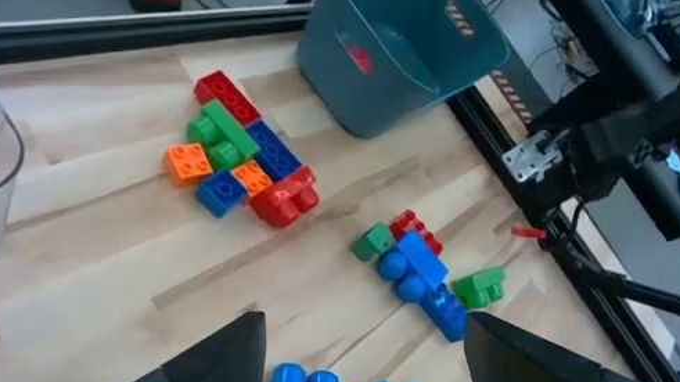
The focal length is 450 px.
Is the chunky blue brick at [277, 161] inside 51 cm of the manipulator's finger tips? True or false?
Answer: True
Is the larger blue block at [443, 309] inside 28 cm of the manipulator's finger tips? True or false?
Answer: False
Is the blue two-stud block at [222, 191] inside 55 cm of the manipulator's finger tips? True or false?
Answer: True
